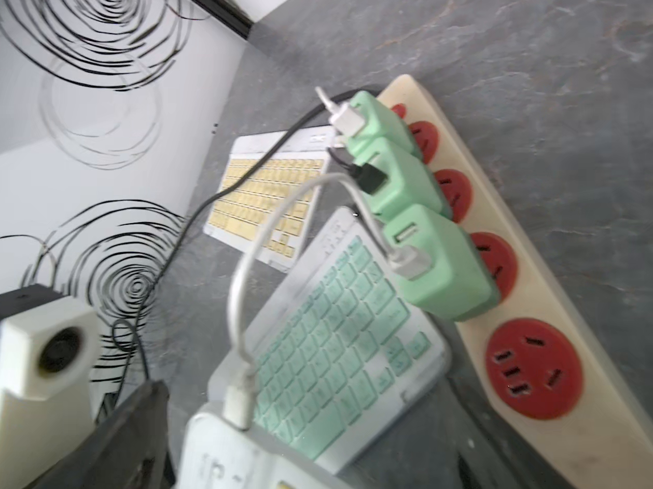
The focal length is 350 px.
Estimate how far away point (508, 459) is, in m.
0.07
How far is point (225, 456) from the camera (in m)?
0.11
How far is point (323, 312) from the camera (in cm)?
28.3
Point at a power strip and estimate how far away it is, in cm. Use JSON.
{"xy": [556, 389], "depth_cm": 13.7}
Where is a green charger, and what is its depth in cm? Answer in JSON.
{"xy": [456, 292], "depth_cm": 14.5}
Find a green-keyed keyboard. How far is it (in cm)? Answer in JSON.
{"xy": [352, 353], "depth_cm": 24.9}
